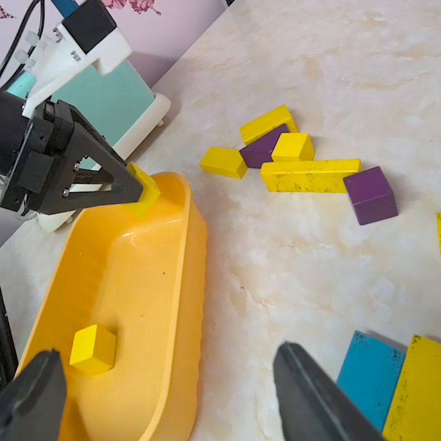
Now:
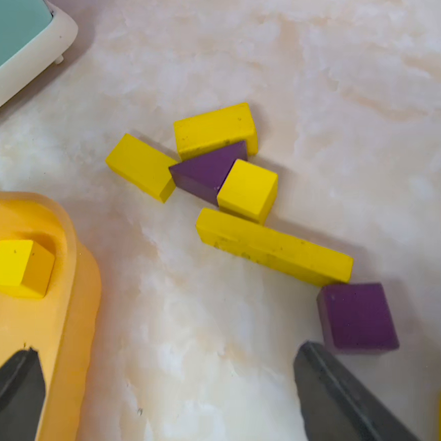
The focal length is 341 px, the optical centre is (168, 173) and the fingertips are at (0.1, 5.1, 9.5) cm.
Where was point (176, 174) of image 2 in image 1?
[244, 154]
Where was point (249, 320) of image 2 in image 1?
[306, 223]
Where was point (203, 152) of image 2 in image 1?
[259, 137]
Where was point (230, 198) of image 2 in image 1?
[279, 153]
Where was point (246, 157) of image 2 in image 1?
[288, 132]
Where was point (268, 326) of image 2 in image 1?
[319, 222]
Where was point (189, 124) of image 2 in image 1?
[249, 126]
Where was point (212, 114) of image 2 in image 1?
[262, 117]
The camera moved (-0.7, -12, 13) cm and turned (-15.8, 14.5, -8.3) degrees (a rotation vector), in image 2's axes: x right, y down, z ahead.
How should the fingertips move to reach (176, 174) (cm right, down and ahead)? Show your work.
Match in image 1: (244, 154)
Lens distortion: small
Without the rotation = (244, 154) rotated by (15.8, -14.5, 8.3) degrees = (167, 63)
Disparity in y = 63 - 174 = -111 px
Pixels from centre = 63 - 173 = -110 px
Depth = (focal length * move down - pixels from centre * move ahead) / disparity = (341 * (-12) - (-110) * 13) / (-111) = (-4092 - (-1430)) / (-111) = -2662 / (-111) = 24.0 cm
Right of the camera = (x - centre x) * depth / focal length = (176 - 168) * 24.0 / 341 = 0.6 cm
Down from the camera = (y - centre y) * depth / focal length = (174 - 173) * 24.0 / 341 = 0.1 cm
From the fingertips = (right, down, depth) - fingertips = (0.6, 0.1, 24.0) - (0.1, 5.1, 9.5) = (0.5, -5.0, 14.5) cm
Is that point where the fingertips would close? no
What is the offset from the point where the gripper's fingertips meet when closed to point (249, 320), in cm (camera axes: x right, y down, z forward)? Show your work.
Match in image 1: (306, 223)
Lens distortion: small
Without the rotation = (306, 223) rotated by (15.8, -14.5, 8.3) degrees = (211, 140)
Disparity in y = 140 - 320 = -180 px
Pixels from centre = 140 - 173 = -33 px
Depth = (focal length * move down - pixels from centre * move ahead) / disparity = (341 * (-12) - (-33) * 13) / (-180) = (-4092 - (-429)) / (-180) = -3663 / (-180) = 20.4 cm
Right of the camera ~ 4.8 cm
Down from the camera ~ 8.2 cm
From the fingertips = (right, down, depth) - fingertips = (4.8, 8.2, 20.4) - (0.1, 5.1, 9.5) = (4.7, 3.1, 10.9) cm
Is that point where the fingertips would close? no
